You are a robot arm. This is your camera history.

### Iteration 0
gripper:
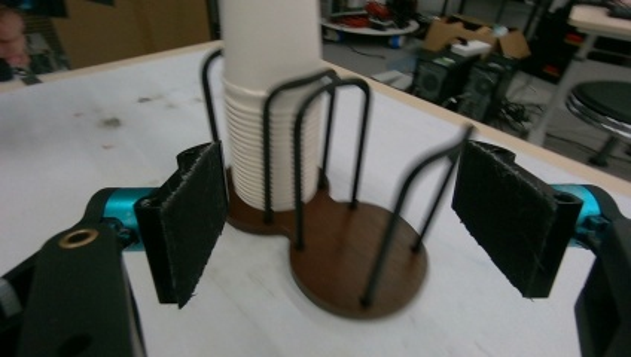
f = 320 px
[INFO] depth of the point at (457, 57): 161 cm
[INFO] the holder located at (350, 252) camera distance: 24 cm

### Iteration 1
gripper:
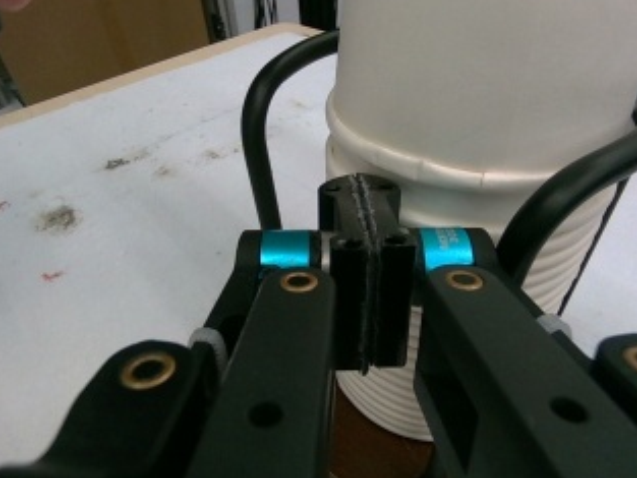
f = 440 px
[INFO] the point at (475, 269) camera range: 8 cm
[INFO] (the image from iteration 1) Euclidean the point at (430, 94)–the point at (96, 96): 44 cm
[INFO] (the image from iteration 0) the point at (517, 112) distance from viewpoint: 179 cm

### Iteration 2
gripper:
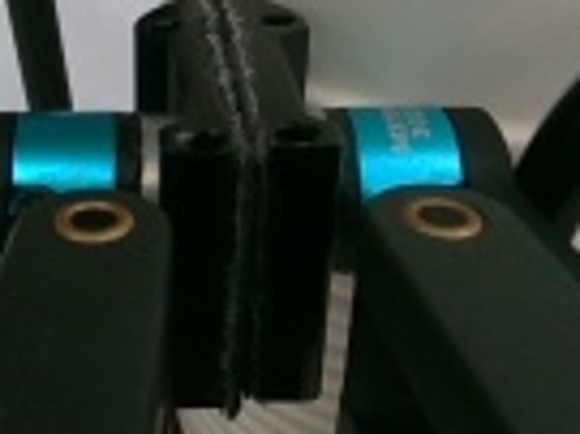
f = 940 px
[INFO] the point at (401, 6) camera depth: 9 cm
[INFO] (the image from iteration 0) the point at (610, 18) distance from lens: 105 cm

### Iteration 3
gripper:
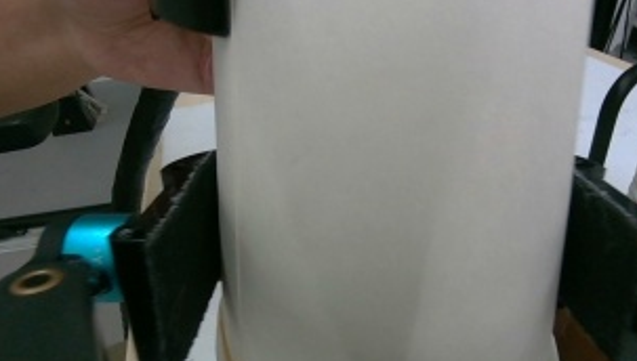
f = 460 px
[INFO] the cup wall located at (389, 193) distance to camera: 7 cm
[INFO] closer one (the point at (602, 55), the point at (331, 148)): the point at (331, 148)
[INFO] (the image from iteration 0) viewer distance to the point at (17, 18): 30 cm

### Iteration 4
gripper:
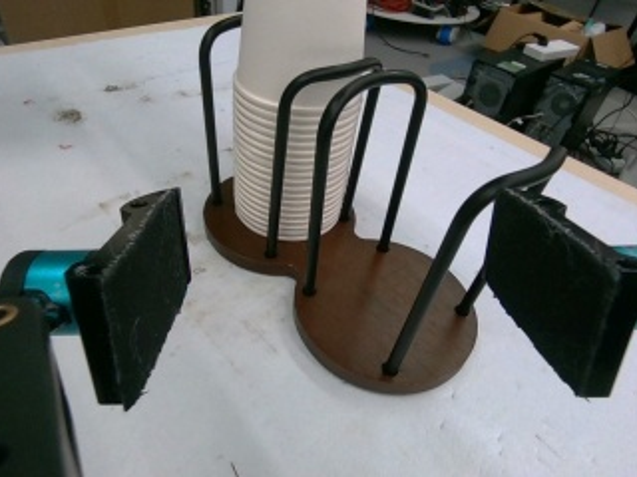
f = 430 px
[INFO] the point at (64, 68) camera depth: 47 cm
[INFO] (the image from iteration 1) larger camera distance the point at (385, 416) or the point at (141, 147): the point at (141, 147)
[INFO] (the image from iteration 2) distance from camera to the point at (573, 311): 7 cm
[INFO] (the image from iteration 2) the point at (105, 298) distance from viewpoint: 7 cm
